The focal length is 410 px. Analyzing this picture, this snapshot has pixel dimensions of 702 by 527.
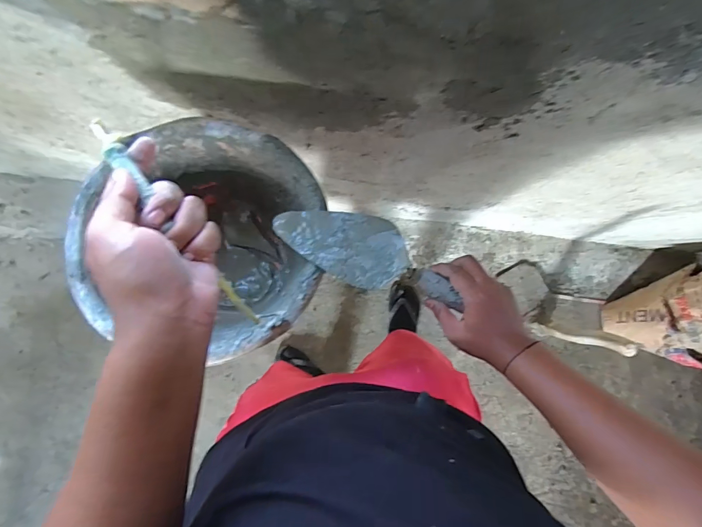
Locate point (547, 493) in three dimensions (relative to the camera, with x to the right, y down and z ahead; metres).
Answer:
(0.686, 0.798, 1.358)

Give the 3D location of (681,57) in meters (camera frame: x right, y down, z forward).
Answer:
(0.327, -0.203, 0.389)

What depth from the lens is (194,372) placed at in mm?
297

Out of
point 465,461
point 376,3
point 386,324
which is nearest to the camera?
point 465,461

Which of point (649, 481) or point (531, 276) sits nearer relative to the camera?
point (649, 481)

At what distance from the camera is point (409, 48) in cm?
43.1

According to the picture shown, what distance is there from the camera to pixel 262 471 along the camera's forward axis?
31.9 centimetres

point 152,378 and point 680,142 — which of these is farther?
point 680,142

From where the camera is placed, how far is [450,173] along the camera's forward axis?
2.702 ft

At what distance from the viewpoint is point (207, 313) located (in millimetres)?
291

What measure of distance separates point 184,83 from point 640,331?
1475 millimetres

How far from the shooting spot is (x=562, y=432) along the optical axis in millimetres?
408

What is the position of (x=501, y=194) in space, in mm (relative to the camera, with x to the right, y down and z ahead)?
(346, -157, 916)

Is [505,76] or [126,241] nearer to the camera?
[126,241]

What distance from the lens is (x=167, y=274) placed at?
0.267 m

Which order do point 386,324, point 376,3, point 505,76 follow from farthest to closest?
point 386,324
point 505,76
point 376,3

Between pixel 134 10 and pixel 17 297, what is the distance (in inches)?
46.52

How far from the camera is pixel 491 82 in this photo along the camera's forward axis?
0.473m

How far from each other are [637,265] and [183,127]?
1537mm

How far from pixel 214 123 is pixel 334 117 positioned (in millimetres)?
195

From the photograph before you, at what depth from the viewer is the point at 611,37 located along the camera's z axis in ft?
1.243

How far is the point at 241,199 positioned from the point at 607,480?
58.7cm

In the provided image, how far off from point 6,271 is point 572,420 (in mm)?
1539
